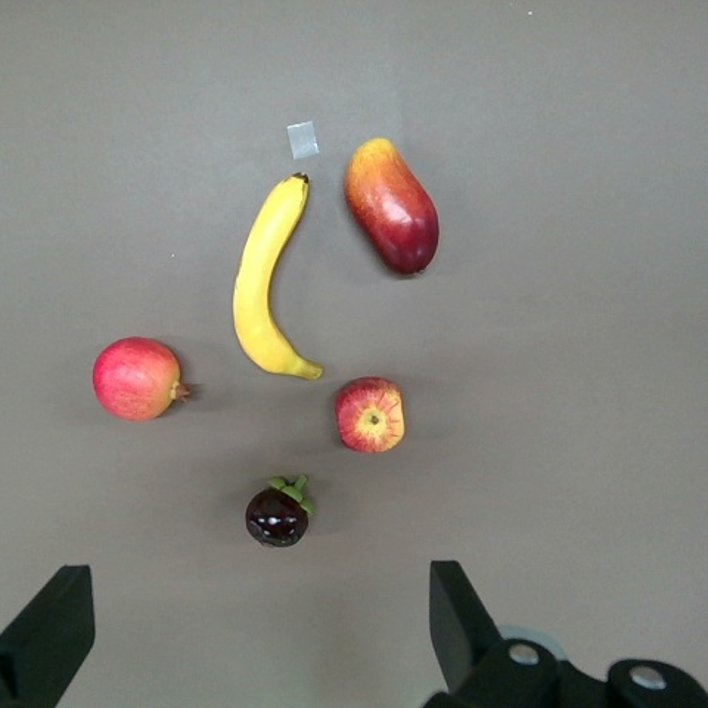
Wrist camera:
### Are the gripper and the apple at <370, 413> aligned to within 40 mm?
no

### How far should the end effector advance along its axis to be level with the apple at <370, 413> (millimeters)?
roughly 346 mm

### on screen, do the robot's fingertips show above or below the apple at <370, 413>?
below

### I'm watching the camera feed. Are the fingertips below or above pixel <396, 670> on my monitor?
above

